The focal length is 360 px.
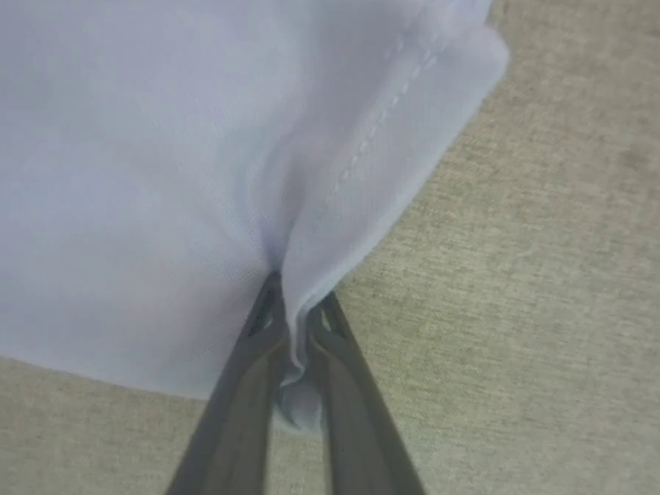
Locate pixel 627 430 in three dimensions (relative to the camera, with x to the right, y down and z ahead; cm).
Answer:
(9.0, 5.6, 11.7)

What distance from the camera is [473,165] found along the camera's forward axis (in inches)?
3.54

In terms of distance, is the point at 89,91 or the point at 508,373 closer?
the point at 89,91

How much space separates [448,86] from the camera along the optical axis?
3.28 inches

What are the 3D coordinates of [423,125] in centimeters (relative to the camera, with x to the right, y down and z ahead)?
(2.1, -2.8, 8.5)

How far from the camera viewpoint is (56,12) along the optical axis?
0.238 feet

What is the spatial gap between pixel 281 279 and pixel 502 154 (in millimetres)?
60

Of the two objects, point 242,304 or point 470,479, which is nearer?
point 242,304

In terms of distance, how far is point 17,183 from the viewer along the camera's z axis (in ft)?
0.271

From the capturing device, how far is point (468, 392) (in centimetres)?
10.7

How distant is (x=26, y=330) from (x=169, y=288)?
0.154 feet

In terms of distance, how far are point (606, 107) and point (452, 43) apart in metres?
0.040

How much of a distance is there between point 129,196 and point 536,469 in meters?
0.144

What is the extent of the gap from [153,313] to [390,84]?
0.273 feet

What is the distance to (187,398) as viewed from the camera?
10.2cm

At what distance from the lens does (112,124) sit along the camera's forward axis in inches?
3.17

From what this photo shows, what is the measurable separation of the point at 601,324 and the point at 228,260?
0.102 m

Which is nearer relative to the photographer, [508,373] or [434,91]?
[434,91]

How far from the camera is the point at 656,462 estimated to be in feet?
0.402

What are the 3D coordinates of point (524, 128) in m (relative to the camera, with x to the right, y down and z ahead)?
(0.045, -0.028, 0.089)

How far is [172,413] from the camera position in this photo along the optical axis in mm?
103
